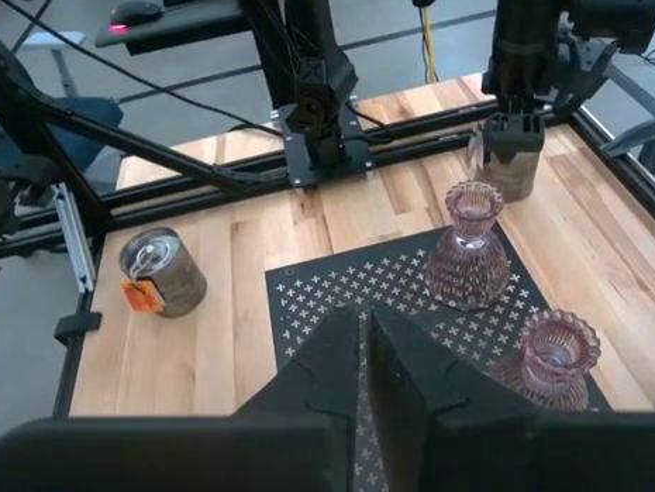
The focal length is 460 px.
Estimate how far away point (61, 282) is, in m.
1.854
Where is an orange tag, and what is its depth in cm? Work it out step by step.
Position in the image: (142, 295)
Edges: (126, 296), (161, 296)
Span in the image = 161 - 126 = 35 px
True span ≈ 4.0 cm
Distance from the camera = focal length · true span / span in the image = 460 · 4.0 / 35 = 52.6 cm
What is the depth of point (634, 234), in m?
0.538
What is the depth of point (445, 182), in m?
0.648
